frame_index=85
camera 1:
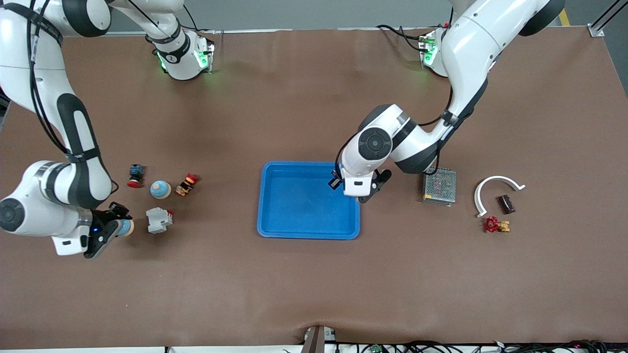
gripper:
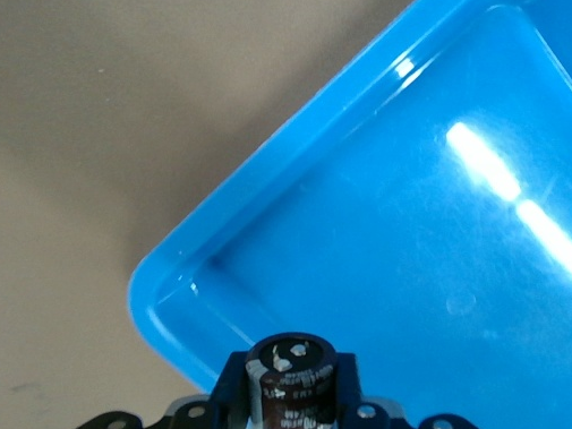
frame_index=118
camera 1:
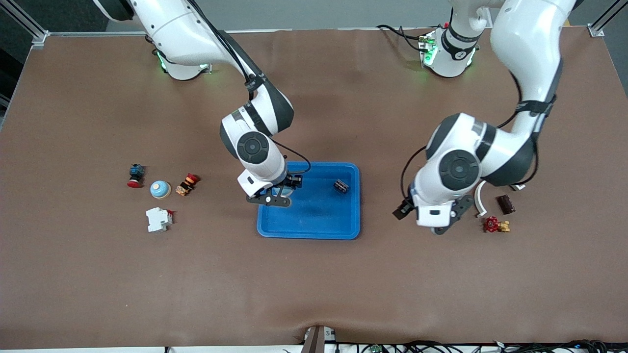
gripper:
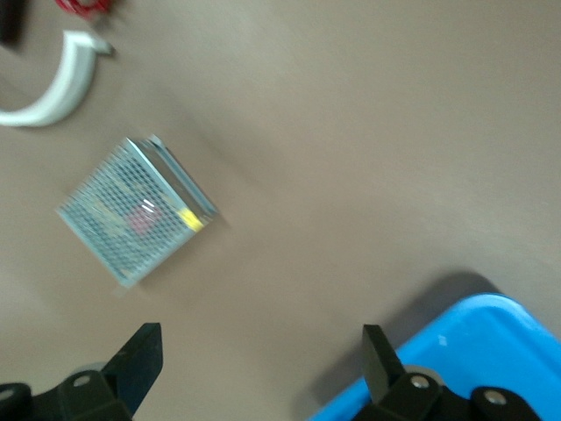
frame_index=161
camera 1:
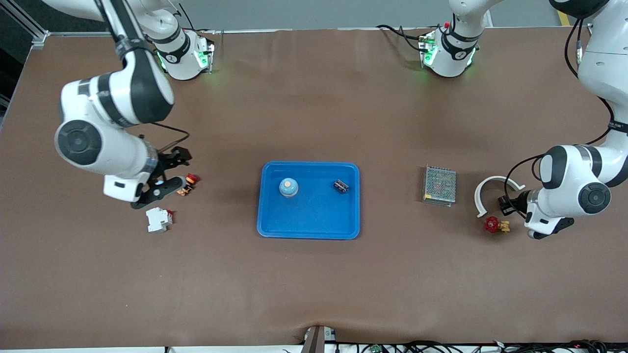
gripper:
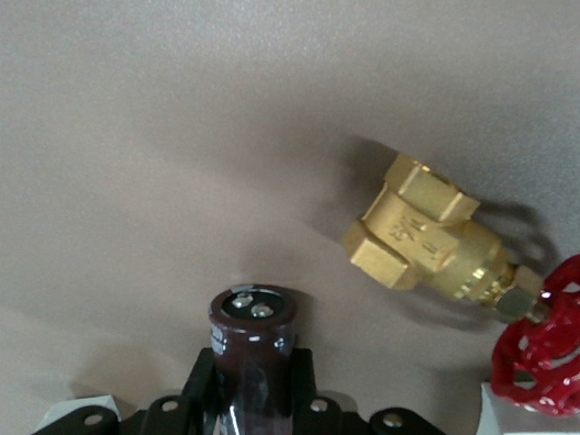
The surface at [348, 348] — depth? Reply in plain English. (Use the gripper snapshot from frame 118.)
Its depth is about 35.6 centimeters.

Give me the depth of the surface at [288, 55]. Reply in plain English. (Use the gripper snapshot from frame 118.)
Its depth is about 30.3 centimeters.

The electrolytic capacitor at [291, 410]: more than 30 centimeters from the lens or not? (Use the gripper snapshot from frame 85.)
no

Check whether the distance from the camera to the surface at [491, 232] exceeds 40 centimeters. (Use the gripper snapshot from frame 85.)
no

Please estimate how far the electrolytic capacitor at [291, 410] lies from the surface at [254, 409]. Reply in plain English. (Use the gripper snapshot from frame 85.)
Roughly 1.4 centimeters in a straight line.

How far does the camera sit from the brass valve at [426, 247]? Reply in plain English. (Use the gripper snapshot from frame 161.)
The depth is 12.0 centimeters.

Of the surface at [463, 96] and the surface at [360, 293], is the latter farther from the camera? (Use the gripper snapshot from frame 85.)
yes

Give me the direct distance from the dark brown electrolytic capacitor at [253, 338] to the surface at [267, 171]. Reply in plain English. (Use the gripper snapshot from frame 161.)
That's roughly 5.4 centimeters.

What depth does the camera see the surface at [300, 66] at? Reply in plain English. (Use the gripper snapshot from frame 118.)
The camera is 30.3 centimeters from the surface at [300, 66].

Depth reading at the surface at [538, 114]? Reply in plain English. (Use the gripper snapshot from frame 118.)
It's roughly 28.5 centimeters from the lens.

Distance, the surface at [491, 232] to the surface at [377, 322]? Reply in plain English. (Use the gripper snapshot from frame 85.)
~8.0 centimeters

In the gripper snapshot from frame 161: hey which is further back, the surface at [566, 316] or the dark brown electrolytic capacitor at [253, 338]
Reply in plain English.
The dark brown electrolytic capacitor at [253, 338] is further.

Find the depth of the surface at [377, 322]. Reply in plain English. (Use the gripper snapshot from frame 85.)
24.7 centimeters or so.

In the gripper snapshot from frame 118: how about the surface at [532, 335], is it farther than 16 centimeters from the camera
yes

